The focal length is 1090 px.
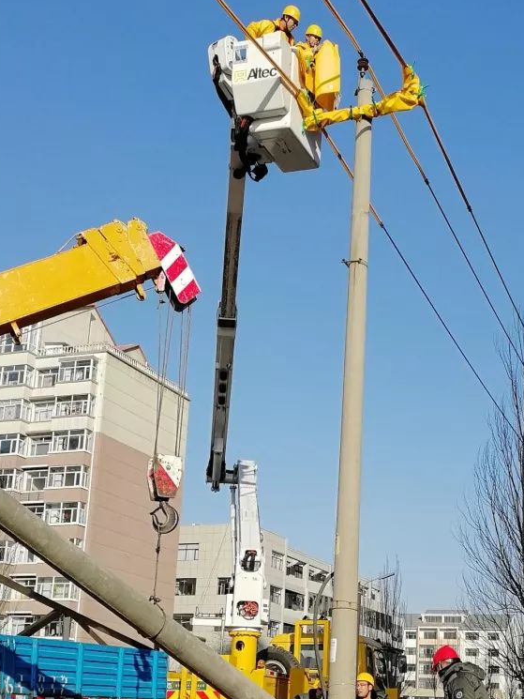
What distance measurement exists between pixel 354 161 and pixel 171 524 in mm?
4291

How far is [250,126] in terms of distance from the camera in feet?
37.9

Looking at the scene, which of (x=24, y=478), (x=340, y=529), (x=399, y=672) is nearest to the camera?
(x=340, y=529)

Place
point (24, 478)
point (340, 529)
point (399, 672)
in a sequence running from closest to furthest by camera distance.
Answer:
point (340, 529), point (399, 672), point (24, 478)

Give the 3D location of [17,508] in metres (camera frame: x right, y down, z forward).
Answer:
(-2.15, 1.40, 9.67)

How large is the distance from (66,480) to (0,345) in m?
11.0

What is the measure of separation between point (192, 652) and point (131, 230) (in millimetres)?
4274

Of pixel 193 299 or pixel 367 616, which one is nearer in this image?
pixel 193 299

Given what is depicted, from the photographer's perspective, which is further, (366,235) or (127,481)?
(127,481)

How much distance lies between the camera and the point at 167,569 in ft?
250

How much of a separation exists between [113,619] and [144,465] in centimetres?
990

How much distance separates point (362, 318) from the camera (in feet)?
36.9

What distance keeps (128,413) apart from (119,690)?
5631 cm

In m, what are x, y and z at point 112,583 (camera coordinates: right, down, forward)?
(-1.40, 2.18, 10.15)

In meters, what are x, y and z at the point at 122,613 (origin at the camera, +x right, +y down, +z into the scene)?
(-1.34, 2.51, 10.34)

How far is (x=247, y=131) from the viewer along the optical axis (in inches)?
457

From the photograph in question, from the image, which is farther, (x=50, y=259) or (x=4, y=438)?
(x=4, y=438)

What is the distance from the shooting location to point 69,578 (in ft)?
33.0

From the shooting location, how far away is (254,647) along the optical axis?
14846 millimetres

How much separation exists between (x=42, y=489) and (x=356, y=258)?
187ft

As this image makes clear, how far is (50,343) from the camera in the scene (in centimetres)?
7251

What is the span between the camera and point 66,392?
66.5 meters

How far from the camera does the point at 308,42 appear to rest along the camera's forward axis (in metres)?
11.9
